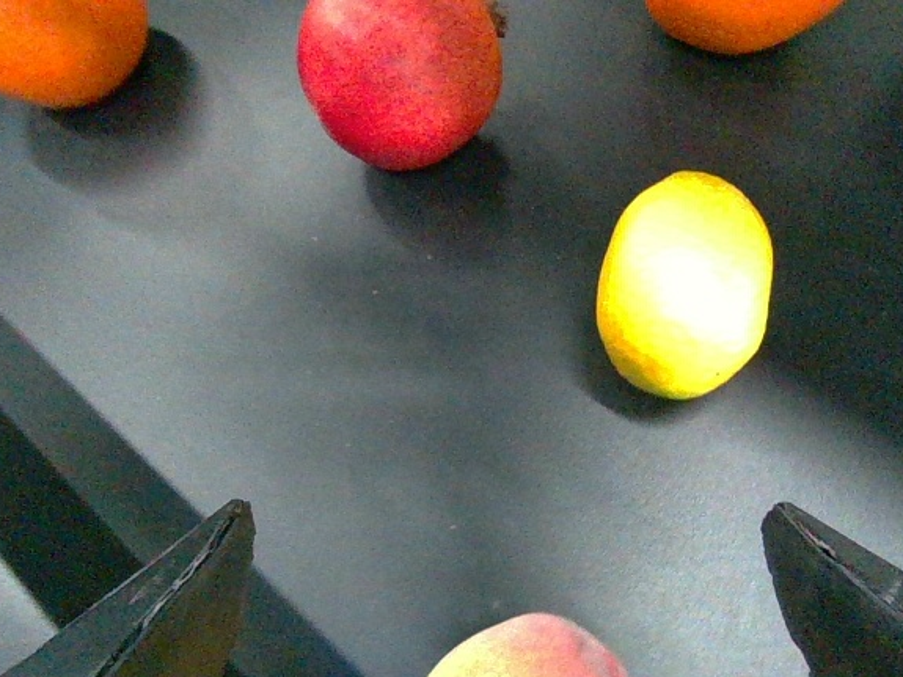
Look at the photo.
[request] For alignment with the lemon @ (688, 266), what lateral step should the arm take? (Unit: millimetres)
[reply] 64 mm to the right
[request] How far should I advance the hand so its fingertips are level with the lemon @ (688, 266)? (Unit: millimetres)
[reply] 108 mm
[request] From the gripper's perspective, how far above or below its aim is the lemon @ (688, 266)? (Unit: millimetres)
[reply] 5 mm up
